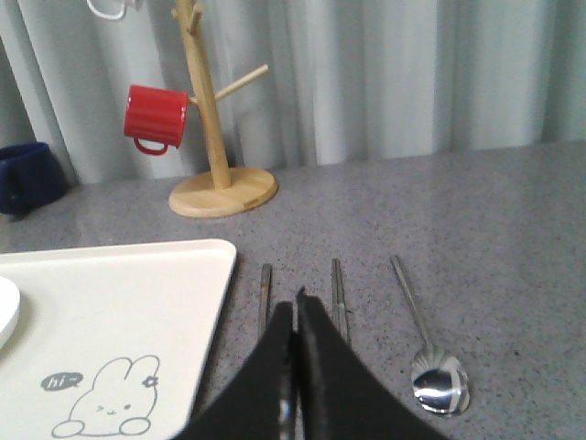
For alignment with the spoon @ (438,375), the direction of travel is right.
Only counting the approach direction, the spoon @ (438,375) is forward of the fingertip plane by 6.1 inches.
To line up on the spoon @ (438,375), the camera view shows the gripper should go down.
